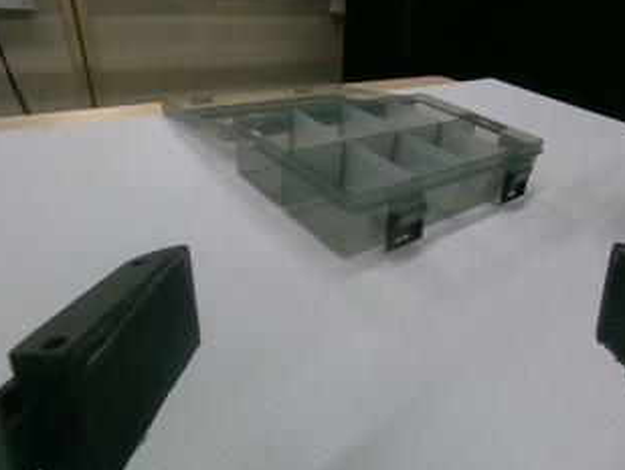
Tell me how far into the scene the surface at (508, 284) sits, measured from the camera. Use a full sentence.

The surface at (508, 284) appears at a camera distance of 23.7 centimeters.

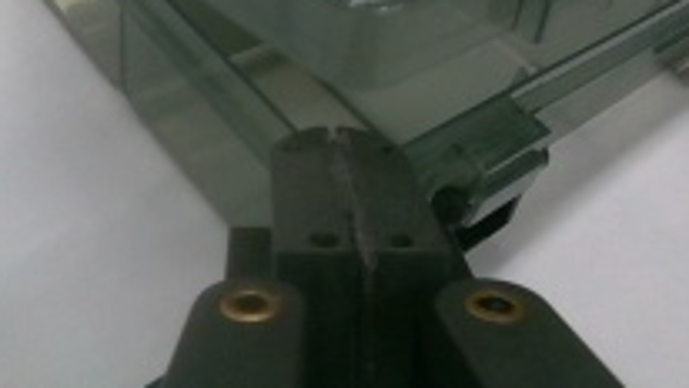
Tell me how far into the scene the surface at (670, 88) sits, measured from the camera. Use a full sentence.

The surface at (670, 88) appears at a camera distance of 21.3 centimeters.

